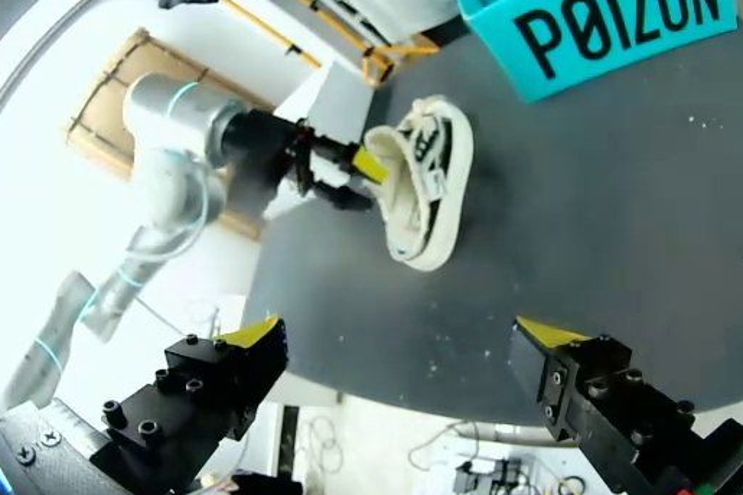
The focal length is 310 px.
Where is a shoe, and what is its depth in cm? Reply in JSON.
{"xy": [426, 155], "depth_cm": 36.9}
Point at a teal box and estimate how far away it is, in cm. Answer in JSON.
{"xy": [561, 18], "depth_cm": 25.4}
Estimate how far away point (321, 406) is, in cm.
126.1
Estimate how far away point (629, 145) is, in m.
0.253
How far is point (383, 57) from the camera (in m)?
2.295
